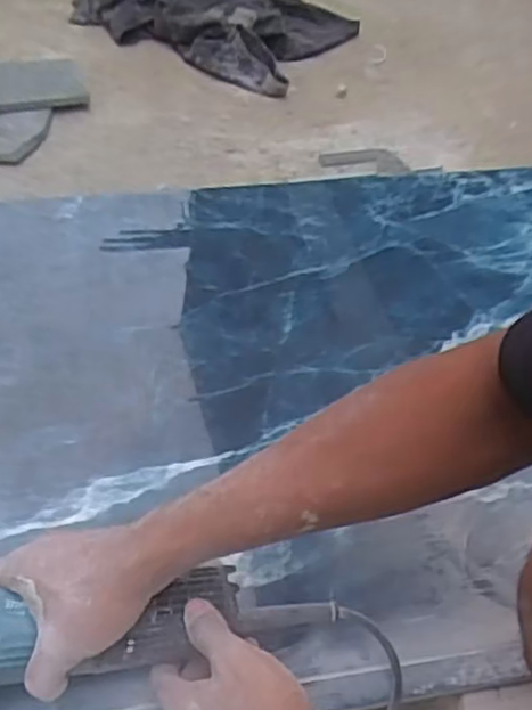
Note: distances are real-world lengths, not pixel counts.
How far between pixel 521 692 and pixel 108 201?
2.084ft

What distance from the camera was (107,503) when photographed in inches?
23.01

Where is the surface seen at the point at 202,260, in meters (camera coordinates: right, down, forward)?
(-0.067, -0.096, 0.784)

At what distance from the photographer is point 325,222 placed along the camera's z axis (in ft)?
2.818

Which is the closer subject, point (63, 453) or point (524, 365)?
point (524, 365)

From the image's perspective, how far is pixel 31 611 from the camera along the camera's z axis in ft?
1.420

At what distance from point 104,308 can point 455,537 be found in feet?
1.254

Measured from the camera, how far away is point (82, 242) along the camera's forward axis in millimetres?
792

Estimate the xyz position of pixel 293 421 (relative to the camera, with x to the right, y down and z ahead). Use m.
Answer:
(0.024, 0.059, 0.666)

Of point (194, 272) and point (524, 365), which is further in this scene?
point (194, 272)

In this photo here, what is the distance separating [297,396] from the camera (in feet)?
2.242

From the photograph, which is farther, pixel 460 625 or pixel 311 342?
pixel 311 342

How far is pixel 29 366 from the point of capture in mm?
675

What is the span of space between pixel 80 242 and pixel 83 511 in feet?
1.075

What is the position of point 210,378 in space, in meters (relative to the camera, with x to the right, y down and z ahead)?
(-0.051, 0.023, 0.684)

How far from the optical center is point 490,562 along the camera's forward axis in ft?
1.914

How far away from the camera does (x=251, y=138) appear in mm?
1184

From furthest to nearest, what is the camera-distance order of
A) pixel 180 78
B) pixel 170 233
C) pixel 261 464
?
pixel 180 78, pixel 170 233, pixel 261 464

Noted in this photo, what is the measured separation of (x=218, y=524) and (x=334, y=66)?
1118mm

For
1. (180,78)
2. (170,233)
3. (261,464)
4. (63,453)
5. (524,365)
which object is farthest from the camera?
(180,78)

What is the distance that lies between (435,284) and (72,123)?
2.147 feet

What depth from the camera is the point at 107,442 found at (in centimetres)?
62.3

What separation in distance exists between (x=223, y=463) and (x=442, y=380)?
0.827 feet
